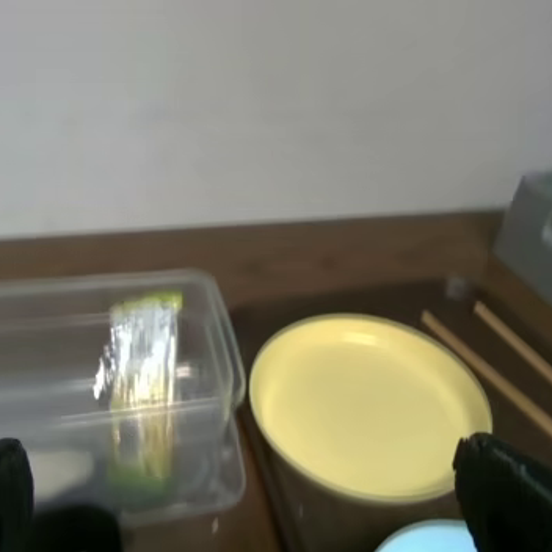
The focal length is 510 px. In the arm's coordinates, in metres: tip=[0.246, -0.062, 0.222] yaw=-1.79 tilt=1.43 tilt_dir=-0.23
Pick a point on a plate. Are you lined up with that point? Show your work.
Plate: at (367, 399)
Spot straight below the gripper: below the picture
Offset right in the picture ≈ 0.120 m
Offset up in the picture ≈ 0.232 m
Picture right, in the arm's axes = (cos(yaw), sin(yaw)) = (cos(-1.79), sin(-1.79)) = (-0.217, -0.976)
Picture up, in the arm's axes = (-sin(yaw), cos(yaw)) = (0.976, -0.217)
Move = offset right × picture right + offset up × picture up = 0.120 × (-0.217, -0.976) + 0.232 × (0.976, -0.217) = (0.200, -0.167) m
Goal = tip + move = (0.246, -0.062) + (0.200, -0.167) = (0.446, -0.229) m
Length of the move = √(0.200² + (-0.167)²) = 0.261 m
Lined up (within 0.02 m)? 0.261 ≥ 0.02, so no
